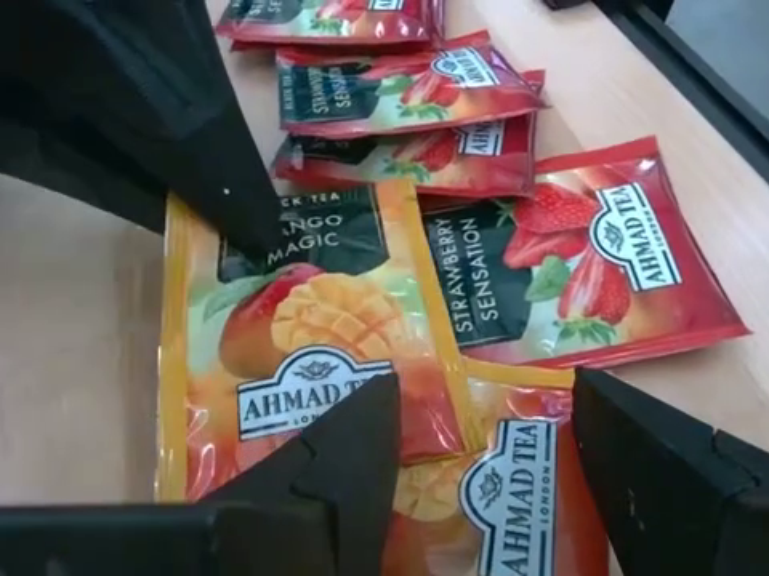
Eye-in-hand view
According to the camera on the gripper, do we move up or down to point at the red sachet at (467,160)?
Up.
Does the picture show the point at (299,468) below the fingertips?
Yes.
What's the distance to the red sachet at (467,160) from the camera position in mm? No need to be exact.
Approx. 140 mm.
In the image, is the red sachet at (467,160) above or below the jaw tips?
Above.
